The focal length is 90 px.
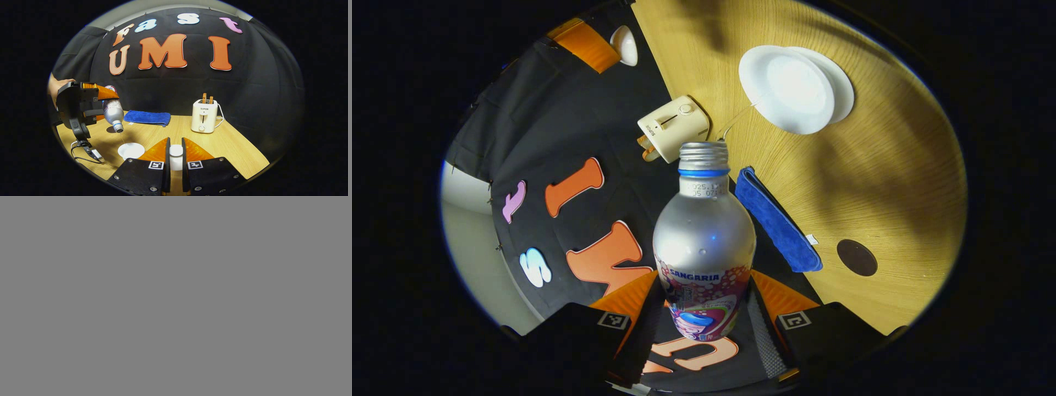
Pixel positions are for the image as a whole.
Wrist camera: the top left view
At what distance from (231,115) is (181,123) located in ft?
1.310

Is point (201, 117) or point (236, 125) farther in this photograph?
point (236, 125)

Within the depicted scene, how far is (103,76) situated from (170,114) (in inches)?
34.25

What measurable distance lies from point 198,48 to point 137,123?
71.8cm

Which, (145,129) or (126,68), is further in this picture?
(126,68)

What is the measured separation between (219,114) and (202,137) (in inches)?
12.75

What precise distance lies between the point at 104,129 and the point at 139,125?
0.808ft

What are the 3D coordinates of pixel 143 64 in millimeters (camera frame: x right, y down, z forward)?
(-244, -320, 592)

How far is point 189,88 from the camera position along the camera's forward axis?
1.933ft

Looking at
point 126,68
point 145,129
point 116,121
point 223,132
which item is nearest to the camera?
point 116,121

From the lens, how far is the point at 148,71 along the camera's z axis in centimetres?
60.6

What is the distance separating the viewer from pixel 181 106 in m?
0.642

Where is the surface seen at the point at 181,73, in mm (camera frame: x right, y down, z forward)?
(52, -208, 567)

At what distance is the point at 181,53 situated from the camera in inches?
20.54

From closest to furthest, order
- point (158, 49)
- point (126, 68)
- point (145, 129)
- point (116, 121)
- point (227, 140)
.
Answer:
point (116, 121) → point (227, 140) → point (145, 129) → point (158, 49) → point (126, 68)

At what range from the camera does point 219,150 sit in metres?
0.254

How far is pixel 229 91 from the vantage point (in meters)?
0.525

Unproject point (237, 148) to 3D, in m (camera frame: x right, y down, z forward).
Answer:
(0.263, 0.225, 0.236)

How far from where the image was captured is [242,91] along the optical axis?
0.492m

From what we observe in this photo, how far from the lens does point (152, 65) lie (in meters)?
0.588

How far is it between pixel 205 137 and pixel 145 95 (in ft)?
1.786

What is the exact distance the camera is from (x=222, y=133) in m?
0.378

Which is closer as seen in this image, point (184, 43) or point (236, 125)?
point (184, 43)
